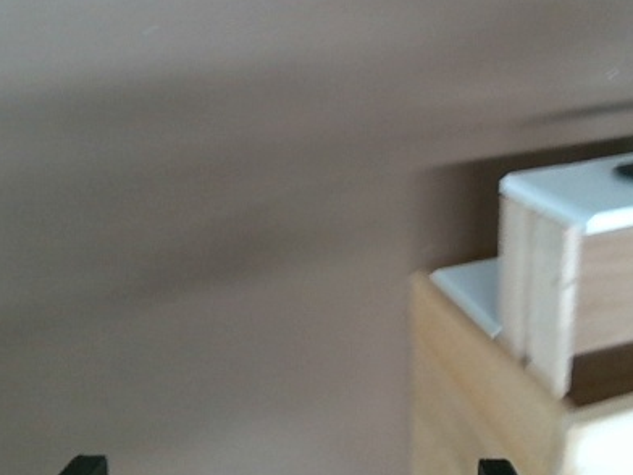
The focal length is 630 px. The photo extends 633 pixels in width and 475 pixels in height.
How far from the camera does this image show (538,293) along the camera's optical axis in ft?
1.044

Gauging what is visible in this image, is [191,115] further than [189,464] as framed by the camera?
No

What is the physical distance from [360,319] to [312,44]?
0.189 metres

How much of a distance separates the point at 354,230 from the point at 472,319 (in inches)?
3.60

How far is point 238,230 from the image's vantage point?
36.8 centimetres

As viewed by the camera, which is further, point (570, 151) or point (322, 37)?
point (570, 151)

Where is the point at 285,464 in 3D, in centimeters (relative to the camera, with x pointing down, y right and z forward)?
(16.8, -2.3, 46.3)

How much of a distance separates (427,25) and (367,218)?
0.120m

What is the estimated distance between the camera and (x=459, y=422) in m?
0.406

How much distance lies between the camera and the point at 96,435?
0.395 metres

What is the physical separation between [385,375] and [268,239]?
0.149 meters

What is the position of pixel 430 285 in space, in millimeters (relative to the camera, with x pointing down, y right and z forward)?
(32, 77, 421)

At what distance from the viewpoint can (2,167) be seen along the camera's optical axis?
0.313 metres

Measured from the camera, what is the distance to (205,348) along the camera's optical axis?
399 mm

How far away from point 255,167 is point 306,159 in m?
0.029

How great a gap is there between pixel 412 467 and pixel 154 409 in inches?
8.48

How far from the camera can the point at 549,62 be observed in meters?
0.385

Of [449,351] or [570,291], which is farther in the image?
[449,351]

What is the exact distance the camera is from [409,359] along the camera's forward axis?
458mm

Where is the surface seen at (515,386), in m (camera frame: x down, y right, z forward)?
(0.079, 0.106, 0.329)

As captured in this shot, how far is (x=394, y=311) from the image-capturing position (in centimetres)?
43.5
